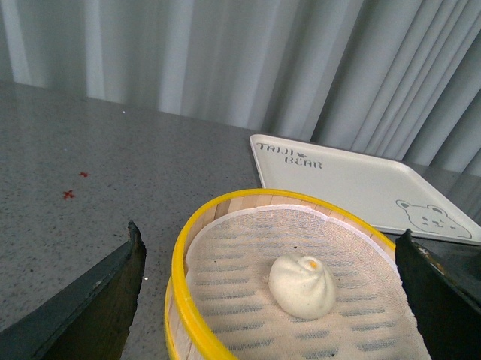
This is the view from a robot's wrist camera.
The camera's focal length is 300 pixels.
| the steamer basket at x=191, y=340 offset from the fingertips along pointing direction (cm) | 3 |
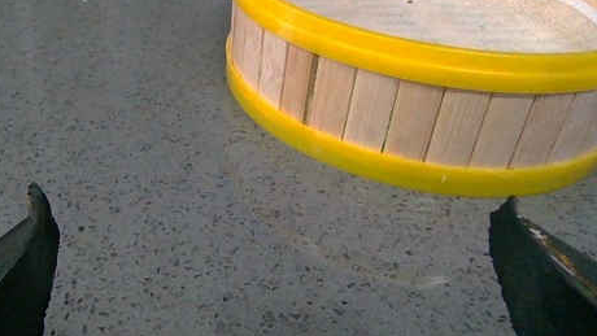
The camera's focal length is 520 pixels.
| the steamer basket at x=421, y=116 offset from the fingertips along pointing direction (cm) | 11 |
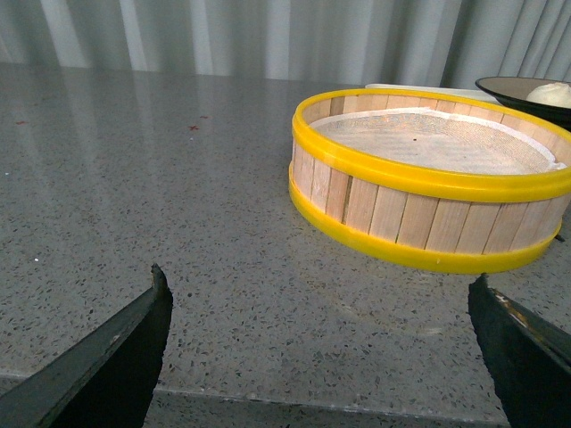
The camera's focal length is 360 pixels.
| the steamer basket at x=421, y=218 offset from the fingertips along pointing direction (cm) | 11 |
